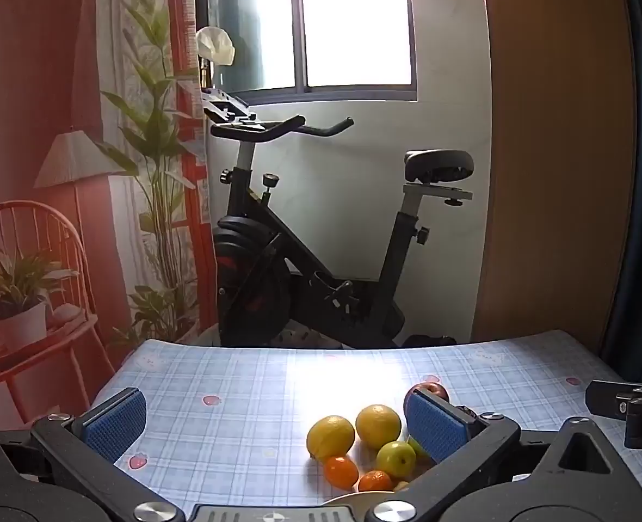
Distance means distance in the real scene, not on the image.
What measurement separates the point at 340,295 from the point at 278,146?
30.15 inches

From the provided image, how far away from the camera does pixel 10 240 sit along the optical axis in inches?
27.69

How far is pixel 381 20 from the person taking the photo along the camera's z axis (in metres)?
1.472

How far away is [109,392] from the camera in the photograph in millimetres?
583

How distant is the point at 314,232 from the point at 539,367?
1125 mm

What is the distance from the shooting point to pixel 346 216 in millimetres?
1572

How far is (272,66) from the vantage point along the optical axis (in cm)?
169.6

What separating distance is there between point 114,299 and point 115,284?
3.9cm

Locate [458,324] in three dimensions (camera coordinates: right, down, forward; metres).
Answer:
(0.539, 0.239, 1.516)

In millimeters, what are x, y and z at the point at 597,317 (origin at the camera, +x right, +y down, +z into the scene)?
(587, 104, 713)

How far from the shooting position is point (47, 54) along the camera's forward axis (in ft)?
2.303

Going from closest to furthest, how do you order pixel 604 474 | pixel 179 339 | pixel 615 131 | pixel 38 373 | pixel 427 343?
pixel 604 474 → pixel 615 131 → pixel 38 373 → pixel 179 339 → pixel 427 343

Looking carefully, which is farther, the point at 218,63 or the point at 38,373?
the point at 218,63

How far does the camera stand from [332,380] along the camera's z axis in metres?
0.633

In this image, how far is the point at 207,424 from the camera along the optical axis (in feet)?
1.721

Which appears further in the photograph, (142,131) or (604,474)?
(142,131)

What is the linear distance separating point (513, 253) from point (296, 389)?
499mm

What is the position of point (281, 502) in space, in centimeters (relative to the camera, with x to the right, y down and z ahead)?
(-4.1, 26.9, 40.1)

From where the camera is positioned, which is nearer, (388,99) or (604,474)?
(604,474)

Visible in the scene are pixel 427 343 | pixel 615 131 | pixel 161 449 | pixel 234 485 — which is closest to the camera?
pixel 234 485

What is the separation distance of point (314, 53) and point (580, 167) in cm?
130.4

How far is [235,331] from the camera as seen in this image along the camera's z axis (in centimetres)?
153.7

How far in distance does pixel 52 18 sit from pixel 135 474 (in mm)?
976
